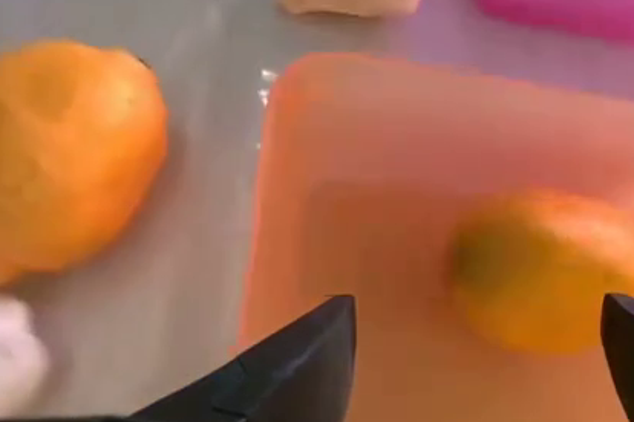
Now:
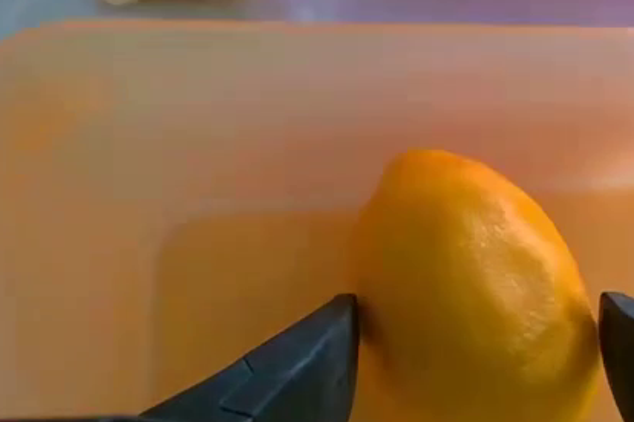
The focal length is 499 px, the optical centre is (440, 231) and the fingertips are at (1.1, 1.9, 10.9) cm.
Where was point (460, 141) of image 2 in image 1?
[534, 161]
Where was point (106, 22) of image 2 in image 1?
[335, 55]
